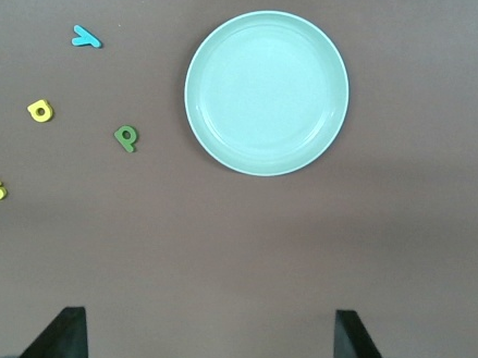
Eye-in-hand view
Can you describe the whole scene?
A plain grey-brown surface is seen from above, with an empty pale turquoise plate near the top. Small blue, yellow and green letter-shaped pieces are scattered on the left, one of them cut off by the edge. Two dark gripper fingers poke in from the bottom.
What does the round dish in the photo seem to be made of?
Plastic or glazed ceramic
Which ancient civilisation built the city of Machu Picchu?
Machu Picchu was built by the Inca.
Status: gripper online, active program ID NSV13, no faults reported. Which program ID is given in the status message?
NSV13
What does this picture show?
A pale turquoise plate and a few small colourful letter-shaped pieces lie on a grey-brown surface, with dark gripper fingers at the bottom edge.
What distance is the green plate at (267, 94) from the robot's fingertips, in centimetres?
39.6 cm
